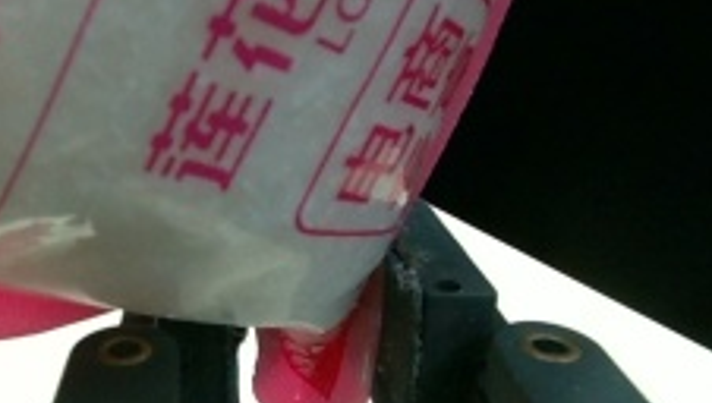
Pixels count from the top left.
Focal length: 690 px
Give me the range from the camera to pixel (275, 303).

Roughly 7.3 centimeters from the viewpoint.

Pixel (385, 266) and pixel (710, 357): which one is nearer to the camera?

Pixel (385, 266) is the nearer one.

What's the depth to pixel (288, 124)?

It's 6.1 centimeters away.

